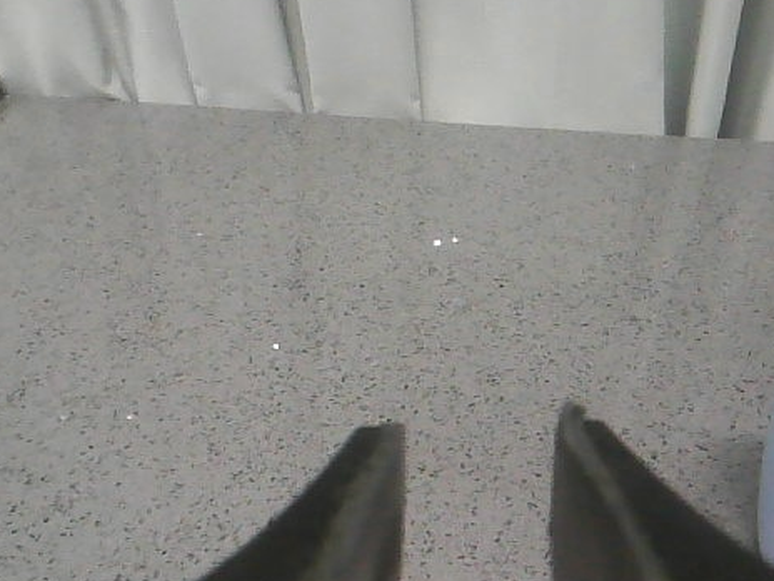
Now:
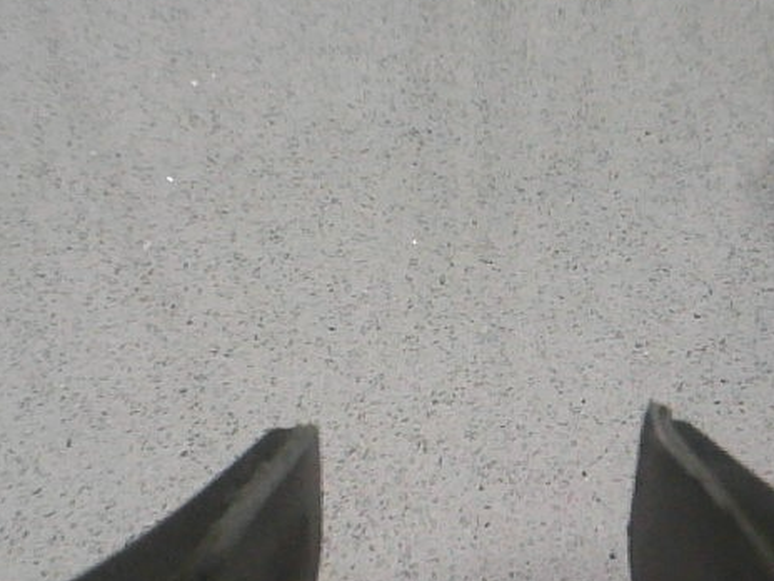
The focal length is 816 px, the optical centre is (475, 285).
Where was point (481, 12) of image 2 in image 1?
[705, 232]
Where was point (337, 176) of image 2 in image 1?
[557, 340]
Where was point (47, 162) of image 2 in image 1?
[299, 279]
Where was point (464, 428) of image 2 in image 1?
out of view
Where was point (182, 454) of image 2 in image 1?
hidden
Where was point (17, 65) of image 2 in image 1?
[289, 201]
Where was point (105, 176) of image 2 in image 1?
[347, 299]
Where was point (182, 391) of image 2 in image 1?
hidden
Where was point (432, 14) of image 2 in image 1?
[659, 226]
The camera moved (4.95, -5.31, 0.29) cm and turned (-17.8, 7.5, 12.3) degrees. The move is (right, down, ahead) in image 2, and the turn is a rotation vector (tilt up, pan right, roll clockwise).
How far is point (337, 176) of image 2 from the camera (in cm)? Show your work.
Match in image 1: (557, 340)
Lens distortion: small
With the camera's turn undone = (557, 340) rotated by (17.8, -7.5, -12.3) degrees = (433, 77)
Shift in y = 77 - 176 = -99 px
Pixels from centre = 77 - 285 = -208 px
Depth = (focal length × move down - pixels from centre × move ahead) / shift = (816 × (-5.31) - (-208) × 0.29) / (-99) = (-4332.96 - (-60.32)) / (-99) = -4272.64 / (-99) = 43.2 cm
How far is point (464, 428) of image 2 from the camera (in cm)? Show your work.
Match in image 1: out of view, so can't triangulate
Depth by eye ≈ 33.7 cm
